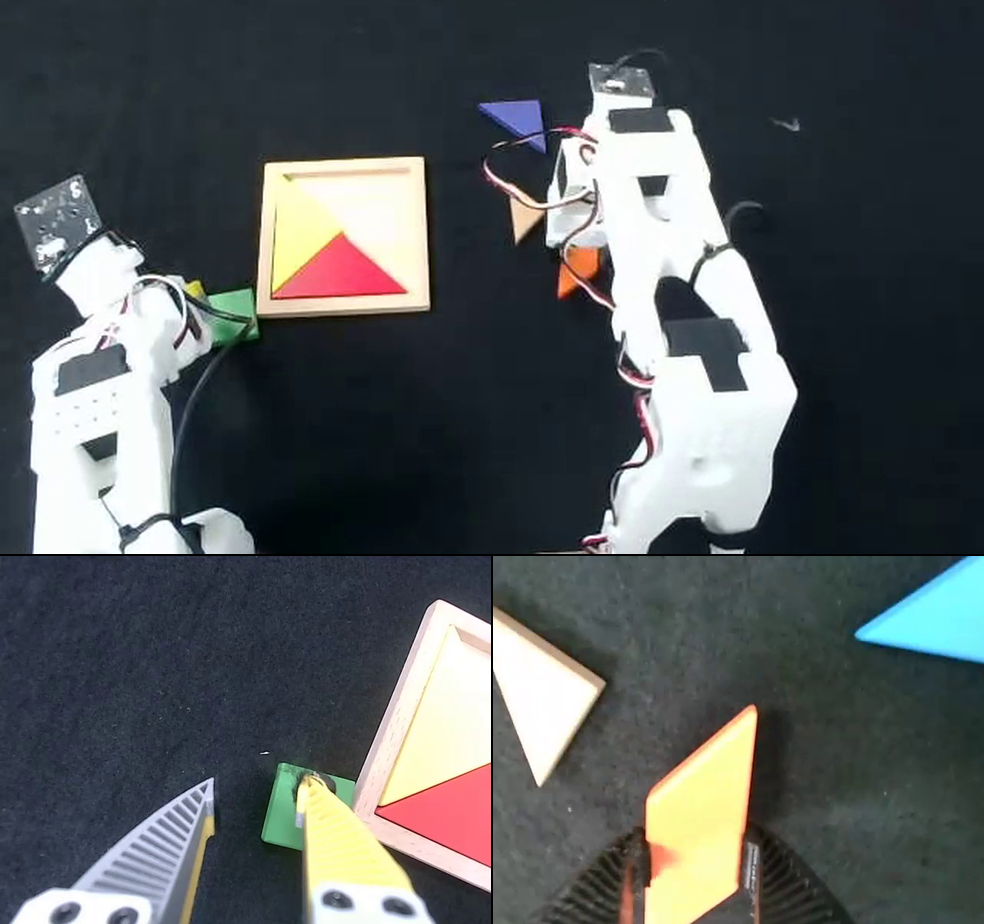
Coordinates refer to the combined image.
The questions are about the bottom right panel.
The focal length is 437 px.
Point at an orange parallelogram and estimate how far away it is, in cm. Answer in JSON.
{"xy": [703, 807], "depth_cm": 12.0}
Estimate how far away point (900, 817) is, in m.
0.134
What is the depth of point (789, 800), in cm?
13.3
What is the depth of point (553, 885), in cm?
15.3
